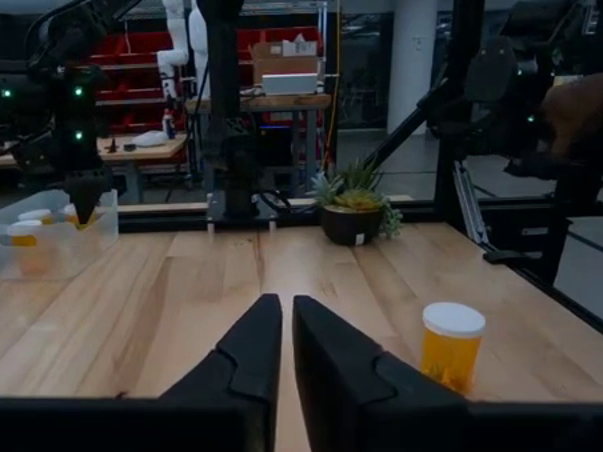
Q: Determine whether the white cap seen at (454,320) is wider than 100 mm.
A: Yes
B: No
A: B
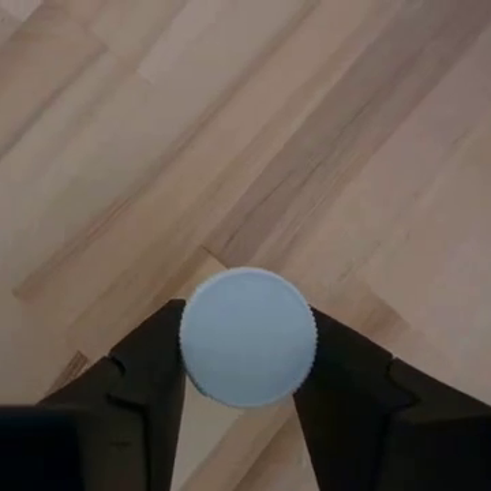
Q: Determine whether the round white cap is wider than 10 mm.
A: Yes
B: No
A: A
